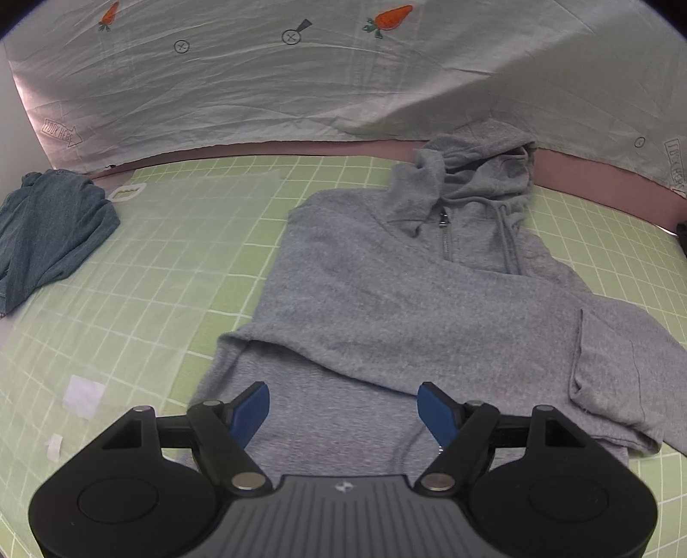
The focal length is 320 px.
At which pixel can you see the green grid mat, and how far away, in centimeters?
(226, 312), 28.6 centimeters

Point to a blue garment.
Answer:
[47, 232]

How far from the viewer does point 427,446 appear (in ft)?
0.659

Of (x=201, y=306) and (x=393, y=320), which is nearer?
(x=393, y=320)

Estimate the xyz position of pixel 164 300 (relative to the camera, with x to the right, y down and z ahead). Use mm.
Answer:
(-188, -12, 300)

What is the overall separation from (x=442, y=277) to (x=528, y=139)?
10.38 inches

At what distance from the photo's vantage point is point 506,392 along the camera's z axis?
0.694ft

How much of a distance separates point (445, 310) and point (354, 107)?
0.343 meters

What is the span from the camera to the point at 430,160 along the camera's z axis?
1.091 feet

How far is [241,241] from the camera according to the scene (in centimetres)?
34.7

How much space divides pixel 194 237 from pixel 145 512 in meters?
0.373

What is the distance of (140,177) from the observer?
0.499 meters

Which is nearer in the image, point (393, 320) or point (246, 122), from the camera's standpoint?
point (393, 320)

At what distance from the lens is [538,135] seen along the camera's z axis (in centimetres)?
36.8

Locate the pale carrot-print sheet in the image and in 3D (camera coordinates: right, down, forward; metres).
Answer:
(258,95), at (-0.137, -0.349, 0.418)

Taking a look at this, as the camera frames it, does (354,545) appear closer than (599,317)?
Yes

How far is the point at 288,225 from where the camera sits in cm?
34.2

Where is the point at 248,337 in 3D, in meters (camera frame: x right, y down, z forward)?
(-0.072, 0.019, 0.235)

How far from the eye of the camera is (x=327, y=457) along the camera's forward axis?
197 mm

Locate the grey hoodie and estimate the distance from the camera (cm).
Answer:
(387, 292), 27.1 cm

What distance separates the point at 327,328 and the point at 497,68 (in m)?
0.393
